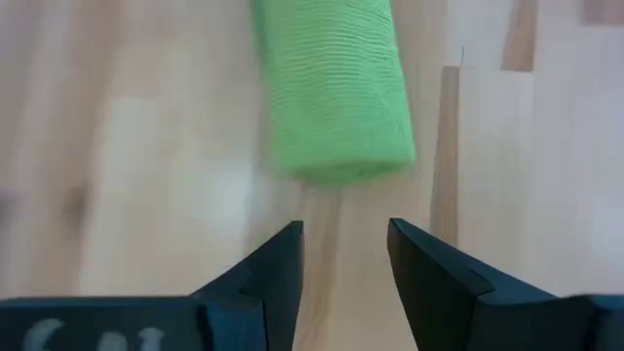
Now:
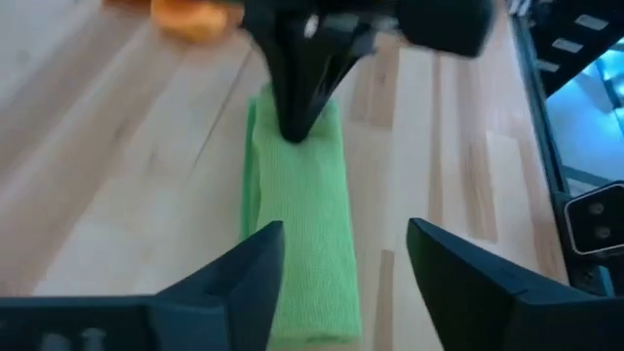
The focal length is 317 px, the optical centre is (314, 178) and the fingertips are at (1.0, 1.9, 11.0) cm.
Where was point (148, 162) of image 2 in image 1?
[153, 22]
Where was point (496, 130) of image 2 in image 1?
out of view
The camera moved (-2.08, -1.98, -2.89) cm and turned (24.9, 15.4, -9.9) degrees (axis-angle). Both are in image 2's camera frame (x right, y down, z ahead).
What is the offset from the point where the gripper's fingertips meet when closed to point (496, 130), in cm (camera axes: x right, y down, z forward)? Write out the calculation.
Match in image 1: out of view, so can't triangulate
Depth by eye ≈ 29.8 cm
Right of the camera ≈ 17.3 cm
Down from the camera ≈ -4.6 cm
Offset = (right, down, depth) - fingertips = (17.3, -4.6, 29.8) - (1.0, 1.9, 11.0) = (16.3, -6.5, 18.8) cm
If I closed now, would that point be between the fingertips? no
